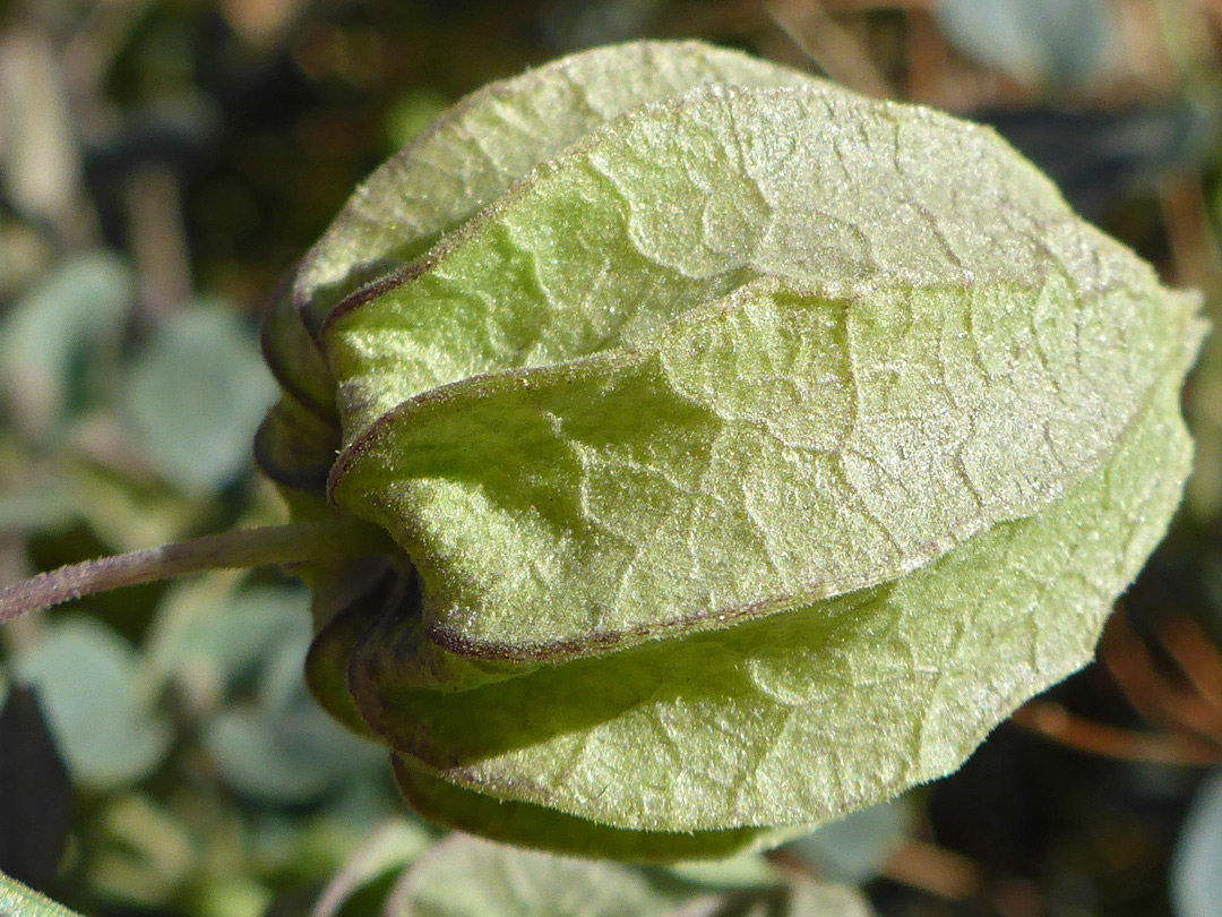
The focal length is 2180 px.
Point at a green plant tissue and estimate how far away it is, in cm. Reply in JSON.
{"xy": [712, 446], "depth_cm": 6.0}
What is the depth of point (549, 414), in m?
0.060
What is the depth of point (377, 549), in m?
0.068
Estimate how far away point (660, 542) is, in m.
0.059
